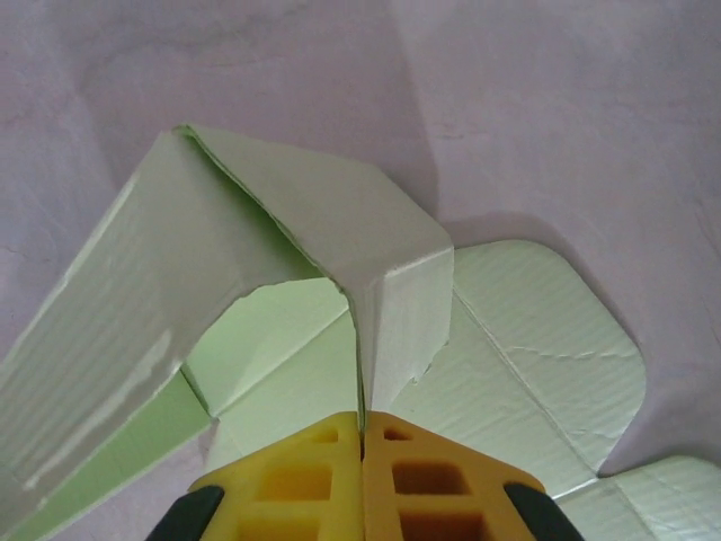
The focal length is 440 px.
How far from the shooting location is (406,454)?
0.235ft

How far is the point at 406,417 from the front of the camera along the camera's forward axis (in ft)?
0.61

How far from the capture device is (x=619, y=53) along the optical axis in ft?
0.46

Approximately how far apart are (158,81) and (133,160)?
0.04 m

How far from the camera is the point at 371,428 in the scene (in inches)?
3.19

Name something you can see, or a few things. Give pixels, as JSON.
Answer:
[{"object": "paper box", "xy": [282, 237]}]

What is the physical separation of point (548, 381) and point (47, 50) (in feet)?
1.03

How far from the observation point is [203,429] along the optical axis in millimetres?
234

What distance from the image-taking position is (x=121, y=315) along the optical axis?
0.09 m

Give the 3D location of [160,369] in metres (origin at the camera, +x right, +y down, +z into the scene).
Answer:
(-0.039, 0.019, 0.089)

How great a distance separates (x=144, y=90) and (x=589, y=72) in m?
0.21

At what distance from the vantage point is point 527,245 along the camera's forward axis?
0.519ft

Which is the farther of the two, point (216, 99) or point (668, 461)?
point (216, 99)

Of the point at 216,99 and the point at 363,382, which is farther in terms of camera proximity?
the point at 216,99

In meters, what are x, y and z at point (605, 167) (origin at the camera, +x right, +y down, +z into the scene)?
(0.083, -0.035, 0.145)

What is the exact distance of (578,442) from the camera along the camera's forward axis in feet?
0.52

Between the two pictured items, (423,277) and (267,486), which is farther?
(423,277)

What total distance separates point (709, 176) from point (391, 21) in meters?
0.12
